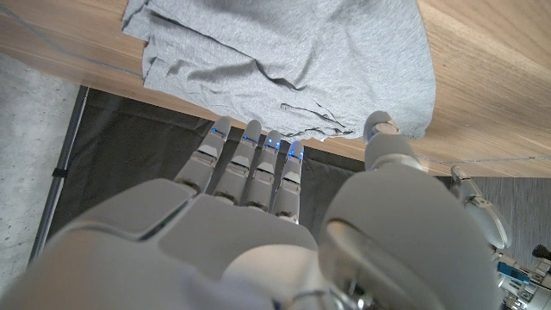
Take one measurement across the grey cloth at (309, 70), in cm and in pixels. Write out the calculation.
Real span ≈ 46.9 cm
Endpoints: (143, 70), (432, 70)
Span in the image = 432 − 143 = 289 px
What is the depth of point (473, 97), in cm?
27.5
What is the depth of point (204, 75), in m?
0.330
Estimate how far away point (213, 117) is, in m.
0.651
